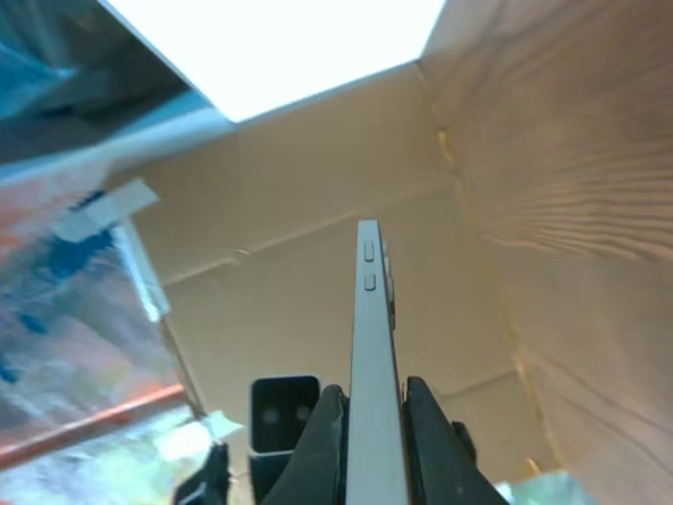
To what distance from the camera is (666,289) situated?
1.171 ft

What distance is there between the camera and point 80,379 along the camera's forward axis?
87.4cm

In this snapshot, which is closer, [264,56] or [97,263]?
[264,56]

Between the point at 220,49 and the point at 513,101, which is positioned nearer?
the point at 513,101

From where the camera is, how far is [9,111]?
2.687ft

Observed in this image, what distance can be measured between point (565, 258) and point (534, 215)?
0.231ft

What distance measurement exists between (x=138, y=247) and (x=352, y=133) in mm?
444

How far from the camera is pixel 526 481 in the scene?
2.868 ft

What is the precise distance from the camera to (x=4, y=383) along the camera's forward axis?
2.874ft

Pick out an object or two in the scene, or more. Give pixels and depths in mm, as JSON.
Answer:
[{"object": "phone", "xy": [370, 303], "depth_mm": 116}]

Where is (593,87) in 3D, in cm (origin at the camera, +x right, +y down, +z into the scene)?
(21.0, -13.5, 35.8)

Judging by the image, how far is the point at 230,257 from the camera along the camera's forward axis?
0.849 meters

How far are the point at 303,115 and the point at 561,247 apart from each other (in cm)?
50.6

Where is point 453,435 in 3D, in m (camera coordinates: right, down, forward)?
(0.019, 0.029, 0.071)

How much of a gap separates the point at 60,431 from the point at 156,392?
196 millimetres

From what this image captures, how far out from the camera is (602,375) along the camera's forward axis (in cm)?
52.8

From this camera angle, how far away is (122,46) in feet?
2.395

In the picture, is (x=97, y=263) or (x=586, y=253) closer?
(x=586, y=253)
